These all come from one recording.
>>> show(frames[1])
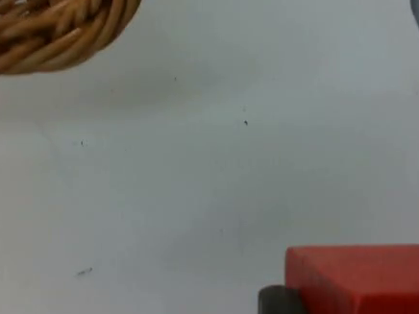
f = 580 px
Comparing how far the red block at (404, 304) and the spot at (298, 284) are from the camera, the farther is the spot at (298, 284).
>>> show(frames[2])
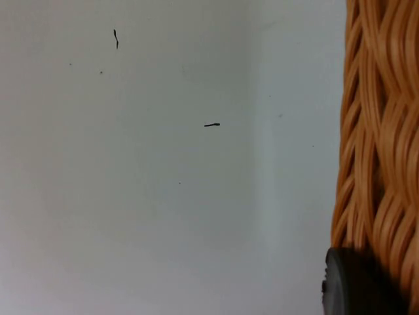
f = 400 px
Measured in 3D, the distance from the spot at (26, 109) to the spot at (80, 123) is 0.038 m.
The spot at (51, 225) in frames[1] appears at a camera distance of 0.432 m.
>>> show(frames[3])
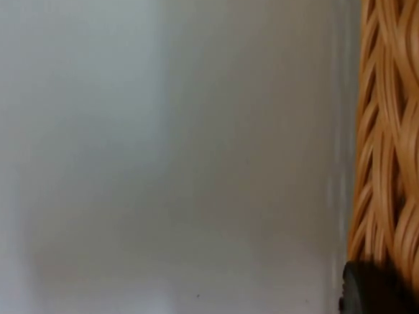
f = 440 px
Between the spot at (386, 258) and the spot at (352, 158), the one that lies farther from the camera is the spot at (352, 158).
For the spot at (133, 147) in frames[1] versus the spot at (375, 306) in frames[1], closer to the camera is the spot at (375, 306) in frames[1].
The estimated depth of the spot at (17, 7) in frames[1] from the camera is 0.440 m.
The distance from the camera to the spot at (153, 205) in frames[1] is 0.455 m.
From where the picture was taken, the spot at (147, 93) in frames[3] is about 0.116 m away.
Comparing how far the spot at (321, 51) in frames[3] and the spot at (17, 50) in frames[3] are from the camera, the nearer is the spot at (17, 50) in frames[3].
